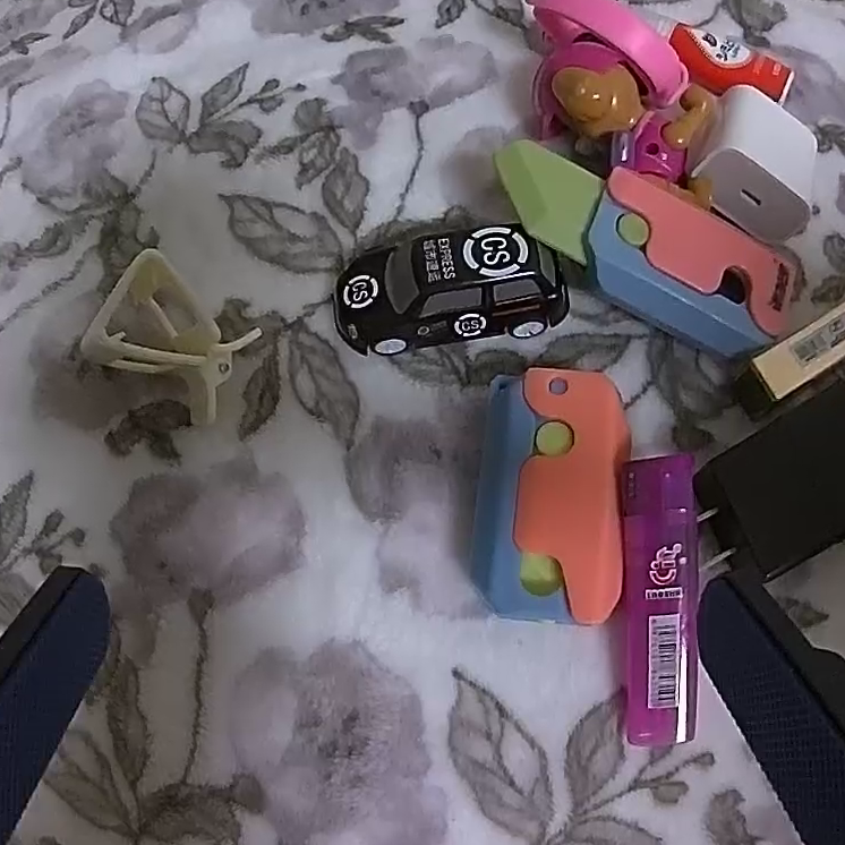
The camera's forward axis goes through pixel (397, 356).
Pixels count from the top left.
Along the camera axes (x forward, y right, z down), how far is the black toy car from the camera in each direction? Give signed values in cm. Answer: [20.1, 2.0, -2.8]
